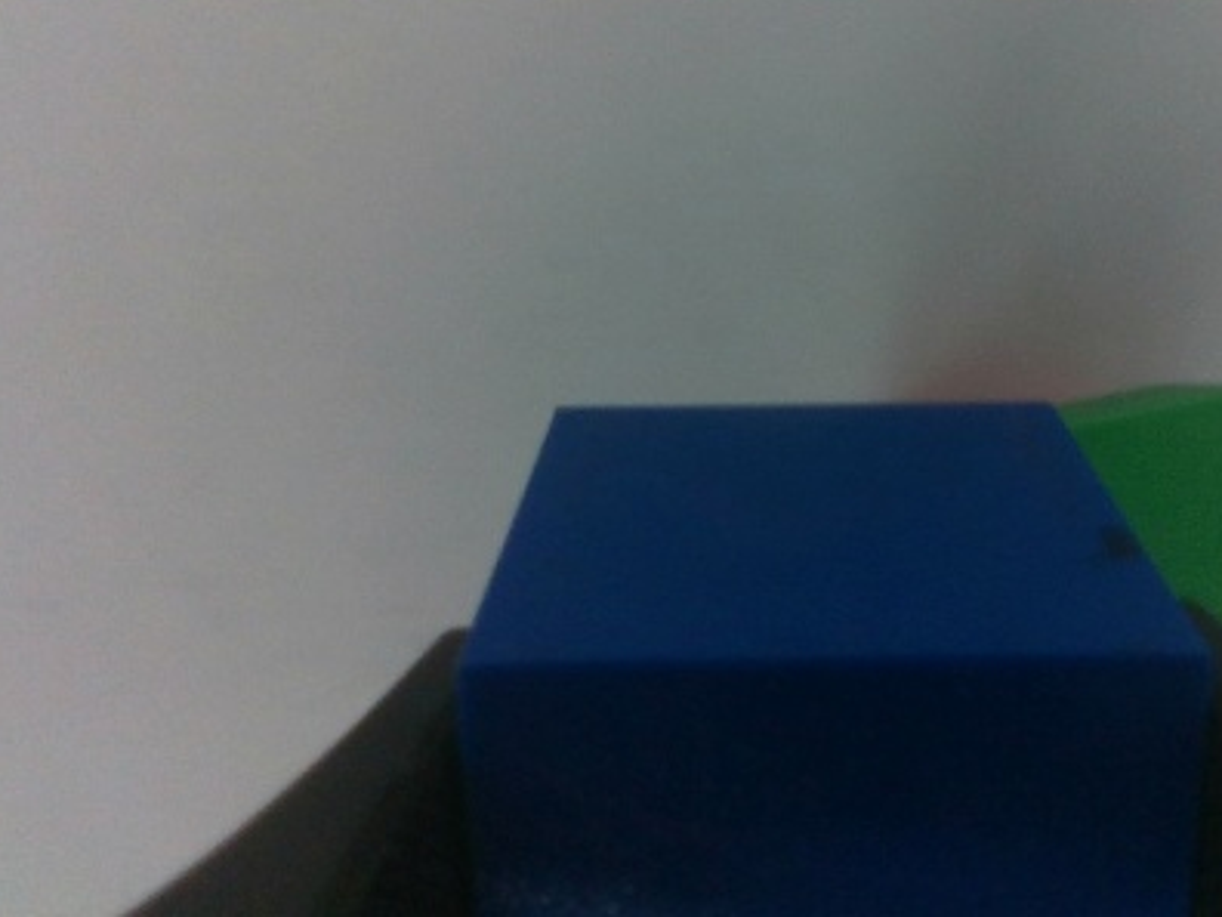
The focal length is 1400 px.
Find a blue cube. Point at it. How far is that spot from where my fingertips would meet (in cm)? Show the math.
Where the fingertips would meet: pixel (826, 726), depth ~ 11.9 cm
Blue cube: pixel (837, 671), depth ~ 10.1 cm
Forward = object depth - fingertip depth = 10.1 - 11.9 = -1.8 cm
Right of the fingertips ~ 0.0 cm
Down from the fingertips ~ -0.9 cm
Distance = sqrt(forward**2 + right**2 + down**2) = sqrt((-1.8)**2 + 0.0**2 + (-0.9)**2) = 2.0 cm
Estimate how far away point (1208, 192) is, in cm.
32.0
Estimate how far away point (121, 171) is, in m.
0.300
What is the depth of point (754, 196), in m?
0.311
